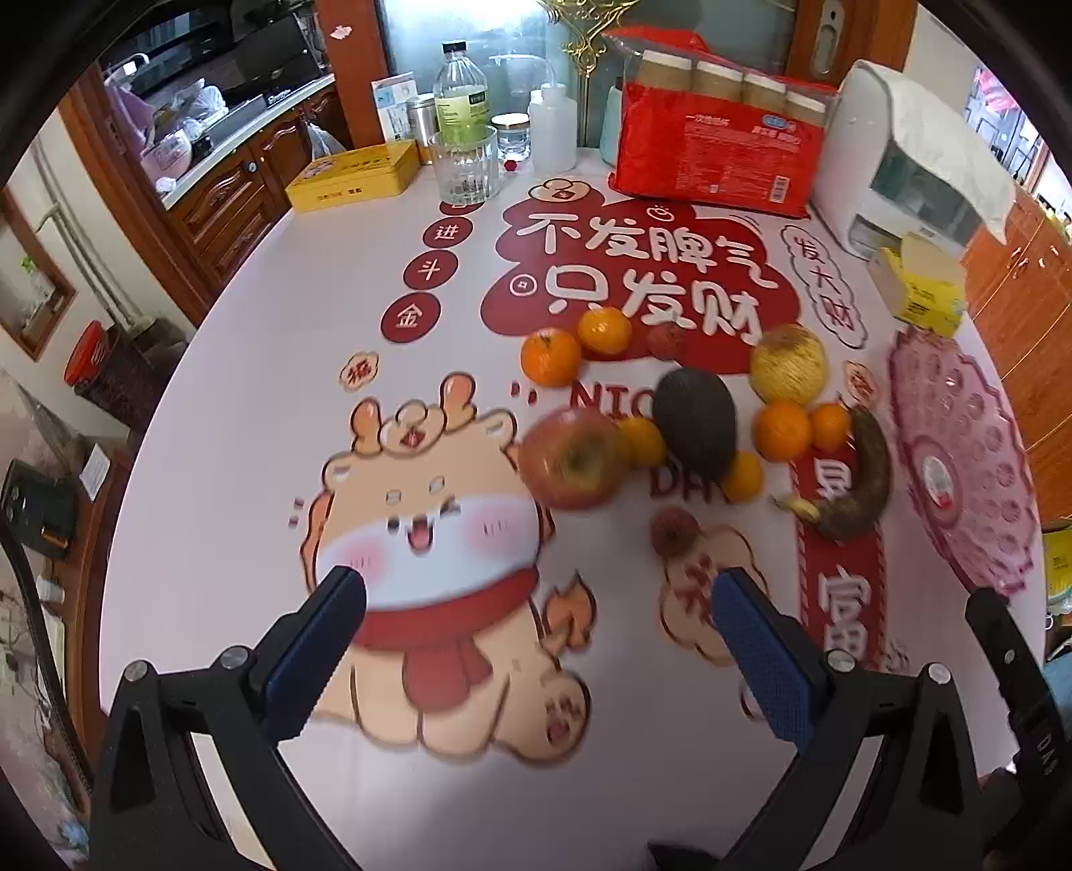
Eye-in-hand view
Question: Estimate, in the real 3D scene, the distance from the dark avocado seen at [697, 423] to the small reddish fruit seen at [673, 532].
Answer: About 6.8 centimetres, straight-line.

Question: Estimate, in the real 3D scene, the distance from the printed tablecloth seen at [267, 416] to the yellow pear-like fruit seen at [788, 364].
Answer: About 42.5 centimetres, straight-line.

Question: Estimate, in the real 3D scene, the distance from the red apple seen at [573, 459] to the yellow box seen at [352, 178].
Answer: About 49.8 centimetres, straight-line.

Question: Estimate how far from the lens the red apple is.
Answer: The red apple sits about 22.9 centimetres away.

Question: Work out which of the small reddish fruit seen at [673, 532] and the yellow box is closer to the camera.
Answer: Looks like the small reddish fruit.

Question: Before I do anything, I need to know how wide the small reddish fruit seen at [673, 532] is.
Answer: 3.1 centimetres

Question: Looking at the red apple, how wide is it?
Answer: Looks like 6.3 centimetres.

